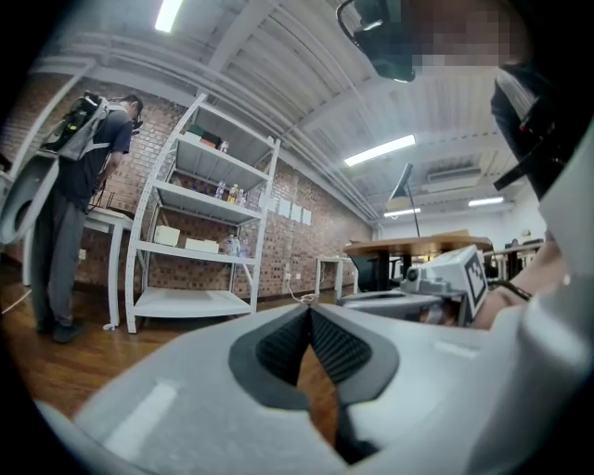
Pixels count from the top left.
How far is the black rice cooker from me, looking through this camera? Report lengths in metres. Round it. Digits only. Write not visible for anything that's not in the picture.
not visible
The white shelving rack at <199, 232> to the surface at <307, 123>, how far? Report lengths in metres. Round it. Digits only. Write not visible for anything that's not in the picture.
1.8
